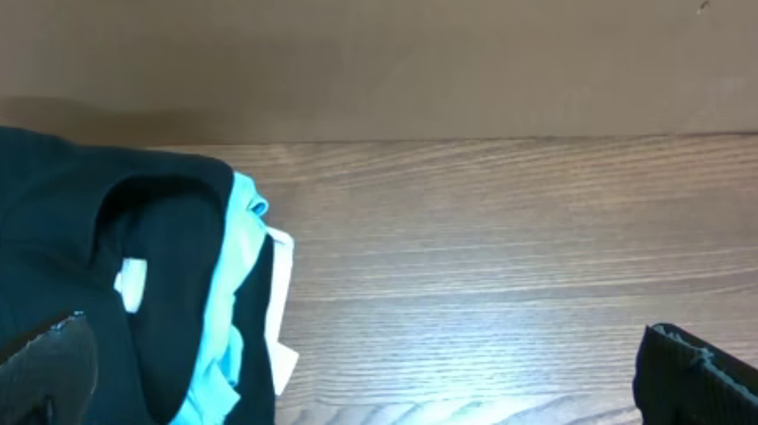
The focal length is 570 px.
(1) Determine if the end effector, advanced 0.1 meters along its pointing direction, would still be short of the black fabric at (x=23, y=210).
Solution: Yes
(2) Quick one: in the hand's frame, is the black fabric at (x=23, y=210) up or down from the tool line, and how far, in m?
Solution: 0.110 meters down
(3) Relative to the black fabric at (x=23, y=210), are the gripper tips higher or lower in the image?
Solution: Lower
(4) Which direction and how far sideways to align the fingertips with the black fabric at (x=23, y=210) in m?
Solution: 0.203 meters left
